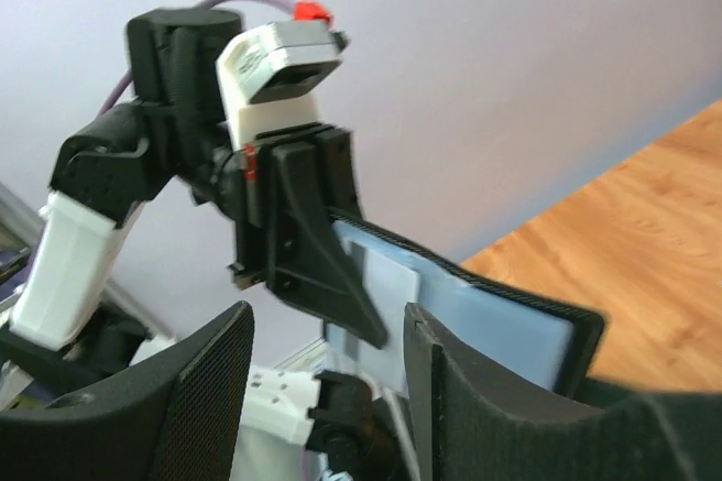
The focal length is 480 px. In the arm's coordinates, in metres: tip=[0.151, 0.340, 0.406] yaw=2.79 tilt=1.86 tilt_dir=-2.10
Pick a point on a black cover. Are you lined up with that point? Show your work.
Black cover: at (687, 456)
Going straight down, the gripper lands: below the picture
Gap right in the picture ≈ 0.059 m
Gap up in the picture ≈ -0.099 m (as if seen from straight overhead; perspective puts the point's pixel above the landing spot)
Picture right, in the arm's axes = (cos(yaw), sin(yaw)) = (cos(2.79), sin(2.79)) = (-0.939, 0.344)
Picture up, in the arm's axes = (-sin(yaw), cos(yaw)) = (-0.344, -0.939)
Move = gap right · picture right + gap up · picture up = 0.059 · (-0.939, 0.344) + (-0.099) · (-0.344, -0.939) = (-0.021, 0.113) m
Goal = tip + move = (0.151, 0.340) + (-0.021, 0.113) = (0.130, 0.453) m
Distance to move = √((-0.021)² + 0.113²) = 0.115 m
Lined up (within 0.02 m)? 0.115 ≥ 0.02, so no
